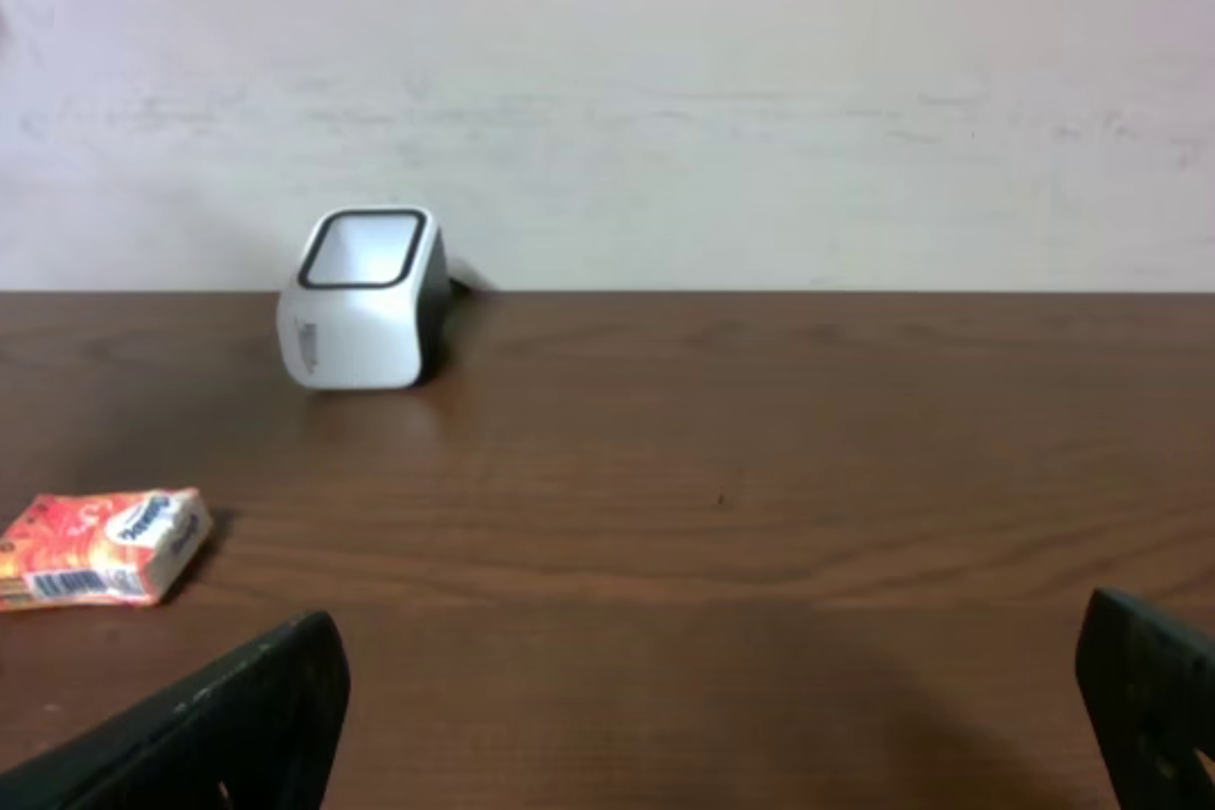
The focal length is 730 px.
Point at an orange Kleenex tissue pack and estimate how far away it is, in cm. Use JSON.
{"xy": [95, 550], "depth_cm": 30.7}
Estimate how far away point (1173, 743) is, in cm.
7.3
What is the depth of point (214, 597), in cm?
32.3
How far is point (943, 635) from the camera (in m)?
0.304
